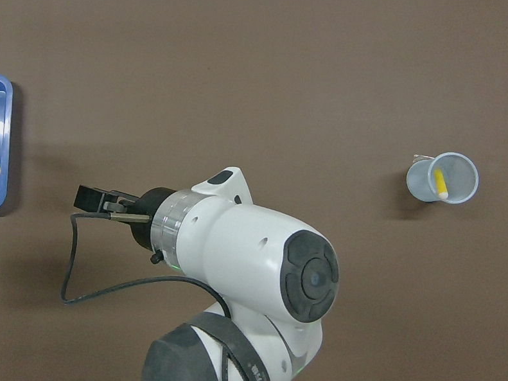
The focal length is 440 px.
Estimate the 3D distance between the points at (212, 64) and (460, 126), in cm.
51.9
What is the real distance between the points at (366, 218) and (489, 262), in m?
0.25
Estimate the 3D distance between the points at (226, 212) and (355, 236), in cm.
54.6
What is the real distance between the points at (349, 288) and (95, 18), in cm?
74.6
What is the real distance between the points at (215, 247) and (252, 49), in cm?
62.4
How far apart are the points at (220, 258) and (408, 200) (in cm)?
62.9
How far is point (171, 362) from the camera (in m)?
0.35
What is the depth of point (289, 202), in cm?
86.8
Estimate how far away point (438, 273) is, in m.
0.85
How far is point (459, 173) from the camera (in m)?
0.83
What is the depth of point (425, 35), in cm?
92.5
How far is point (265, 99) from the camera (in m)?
0.90
